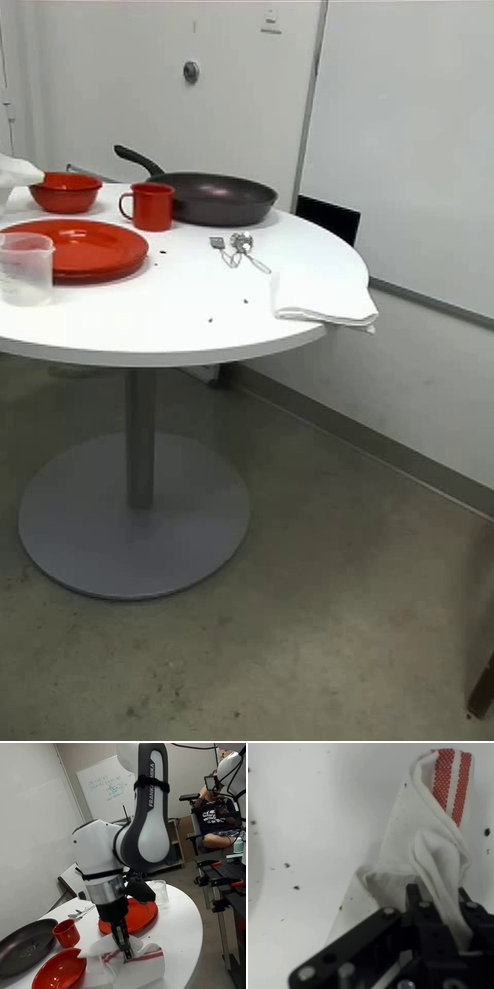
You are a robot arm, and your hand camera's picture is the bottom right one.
Between the spot at pixel 296,941 and the towel near 437,856, the one that lies farther from the camera is the spot at pixel 296,941.
The distance from the camera to the spot at pixel 390,880 is 16.6 cm.
The spot at pixel 354,763 has a depth from the camera of 20.6 cm.
In camera coordinates, the spot at pixel 308,898 has a depth of 25.2 cm.
Comparing the spot at pixel 379,978 and the spot at pixel 470,891, the more distant object is the spot at pixel 470,891.
The real-world distance between the towel near 437,856 and the spot at pixel 470,891 is approximately 12.7 cm.
The spot at pixel 325,911 sits 25.7 cm from the camera.
